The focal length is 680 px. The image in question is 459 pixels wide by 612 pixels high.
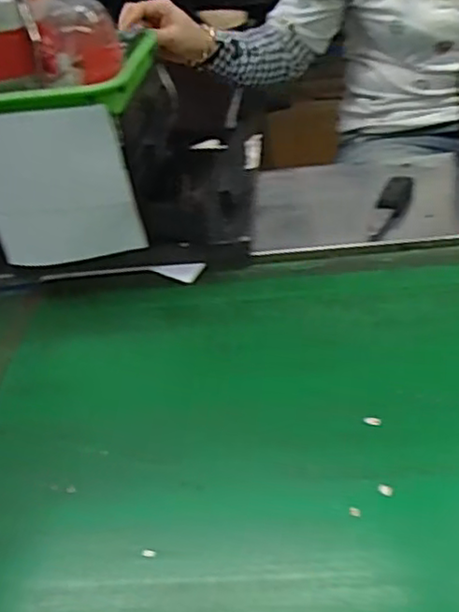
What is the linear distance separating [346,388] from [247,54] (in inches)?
26.21

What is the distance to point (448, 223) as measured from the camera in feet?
3.515

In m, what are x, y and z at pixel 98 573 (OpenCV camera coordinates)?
(-0.098, 0.201, 0.506)

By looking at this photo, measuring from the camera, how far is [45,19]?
73.3 cm

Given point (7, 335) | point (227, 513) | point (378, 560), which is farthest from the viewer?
point (7, 335)

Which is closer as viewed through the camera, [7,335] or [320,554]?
[320,554]

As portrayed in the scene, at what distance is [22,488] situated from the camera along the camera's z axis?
1.923 ft

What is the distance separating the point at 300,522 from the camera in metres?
0.519

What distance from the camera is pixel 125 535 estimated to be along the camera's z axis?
0.530 meters

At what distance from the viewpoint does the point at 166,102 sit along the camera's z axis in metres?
0.916

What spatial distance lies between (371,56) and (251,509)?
3.015 feet

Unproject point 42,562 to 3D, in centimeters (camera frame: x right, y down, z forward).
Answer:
(-14.4, 19.9, 52.1)

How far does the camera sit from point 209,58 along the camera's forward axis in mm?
1031

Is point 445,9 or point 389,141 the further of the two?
point 389,141

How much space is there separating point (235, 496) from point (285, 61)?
2.743 ft

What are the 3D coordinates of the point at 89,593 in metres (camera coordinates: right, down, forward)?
(-0.103, 0.212, 0.494)

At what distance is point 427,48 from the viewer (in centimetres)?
109.3

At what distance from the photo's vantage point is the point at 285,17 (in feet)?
3.751

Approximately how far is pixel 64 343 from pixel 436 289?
16.23 inches

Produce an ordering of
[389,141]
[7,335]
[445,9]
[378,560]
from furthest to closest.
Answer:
1. [389,141]
2. [445,9]
3. [7,335]
4. [378,560]

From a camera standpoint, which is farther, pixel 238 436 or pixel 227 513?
pixel 238 436

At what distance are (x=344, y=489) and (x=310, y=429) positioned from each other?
70 mm

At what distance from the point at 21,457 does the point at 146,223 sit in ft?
1.056
